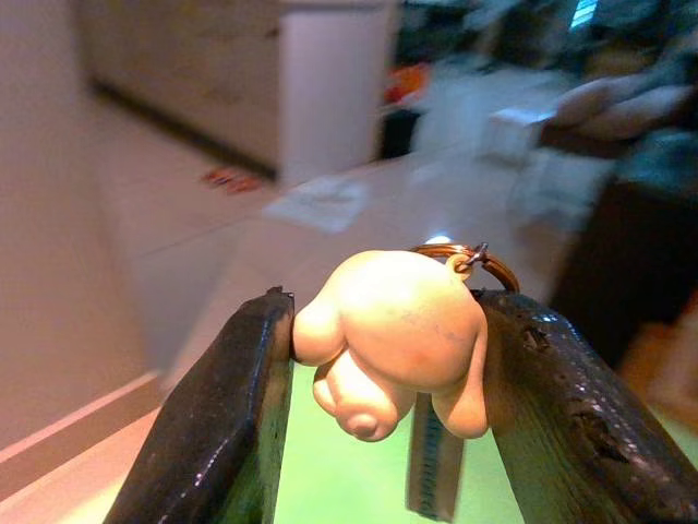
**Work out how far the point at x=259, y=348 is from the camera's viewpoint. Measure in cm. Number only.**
7.2

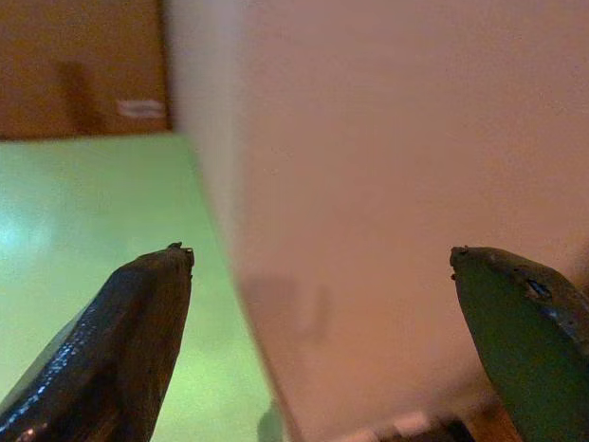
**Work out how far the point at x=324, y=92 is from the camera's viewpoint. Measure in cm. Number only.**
23.1

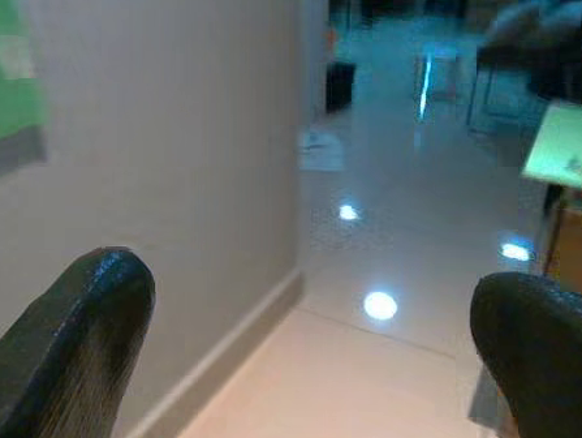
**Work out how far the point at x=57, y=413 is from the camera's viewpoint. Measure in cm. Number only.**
6.3

